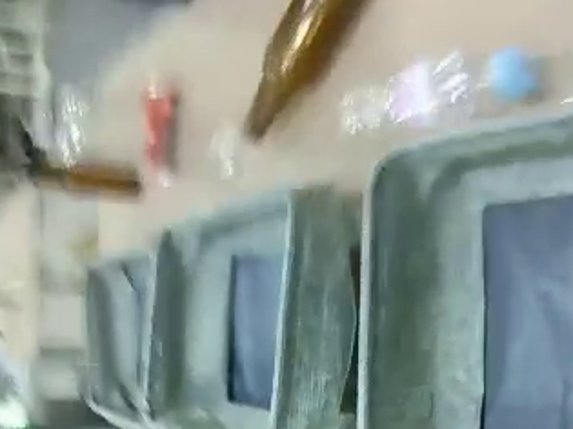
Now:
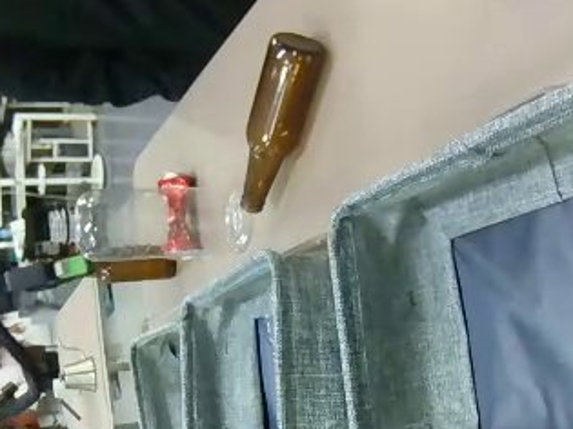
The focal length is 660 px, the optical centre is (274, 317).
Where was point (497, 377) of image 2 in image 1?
[512, 353]
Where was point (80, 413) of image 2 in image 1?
[5, 332]
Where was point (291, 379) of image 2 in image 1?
[294, 326]
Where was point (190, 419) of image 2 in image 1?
[153, 354]
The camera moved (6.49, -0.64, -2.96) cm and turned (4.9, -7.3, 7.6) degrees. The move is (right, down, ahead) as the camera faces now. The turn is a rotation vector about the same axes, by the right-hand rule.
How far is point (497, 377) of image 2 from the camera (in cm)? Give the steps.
In image 1: (512, 353)
Lens distortion: too large to triangulate
Depth ≈ 42.3 cm
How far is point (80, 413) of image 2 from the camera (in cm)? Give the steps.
In image 1: (5, 332)
Lens distortion: too large to triangulate
Depth ≈ 261.0 cm
